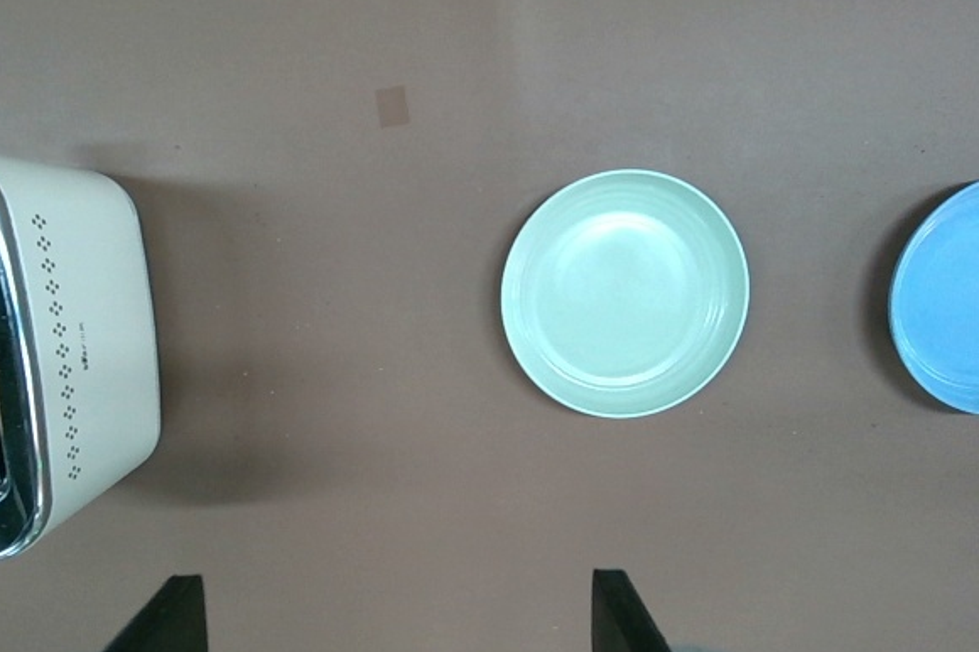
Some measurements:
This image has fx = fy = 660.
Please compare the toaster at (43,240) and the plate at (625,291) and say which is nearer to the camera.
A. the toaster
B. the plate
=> A. the toaster
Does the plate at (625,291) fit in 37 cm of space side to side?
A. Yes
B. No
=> A. Yes
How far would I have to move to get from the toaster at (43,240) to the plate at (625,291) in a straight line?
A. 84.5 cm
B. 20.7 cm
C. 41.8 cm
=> C. 41.8 cm
